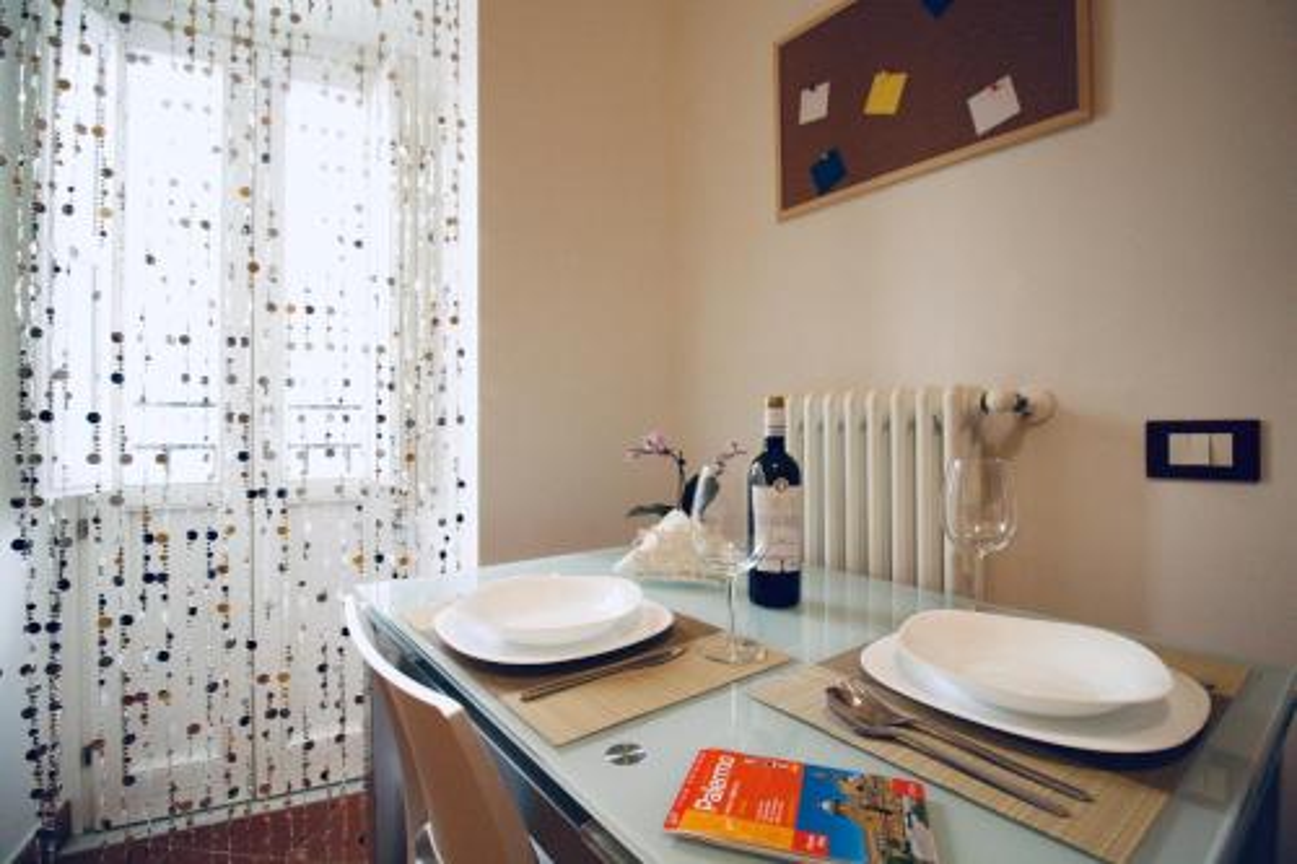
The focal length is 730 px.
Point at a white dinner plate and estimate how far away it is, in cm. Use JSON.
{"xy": [1054, 730], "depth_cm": 57.6}
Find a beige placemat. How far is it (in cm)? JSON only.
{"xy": [1080, 769], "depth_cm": 54.8}
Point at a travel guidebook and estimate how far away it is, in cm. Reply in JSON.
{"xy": [802, 810], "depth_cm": 50.0}
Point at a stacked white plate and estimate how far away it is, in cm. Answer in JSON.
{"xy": [1041, 681], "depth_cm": 68.1}
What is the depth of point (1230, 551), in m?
0.956
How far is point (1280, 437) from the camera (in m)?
0.914
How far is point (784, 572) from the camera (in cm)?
93.3
